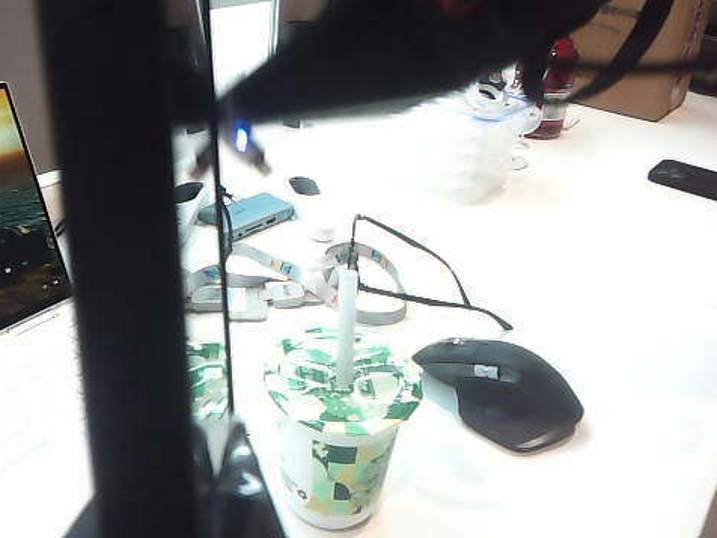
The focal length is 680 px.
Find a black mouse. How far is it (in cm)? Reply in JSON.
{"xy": [503, 391], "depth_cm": 48.5}
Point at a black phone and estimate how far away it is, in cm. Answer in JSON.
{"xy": [690, 180], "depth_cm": 91.5}
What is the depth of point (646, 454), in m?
0.478
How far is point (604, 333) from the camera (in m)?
0.607
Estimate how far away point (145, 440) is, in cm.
7.3
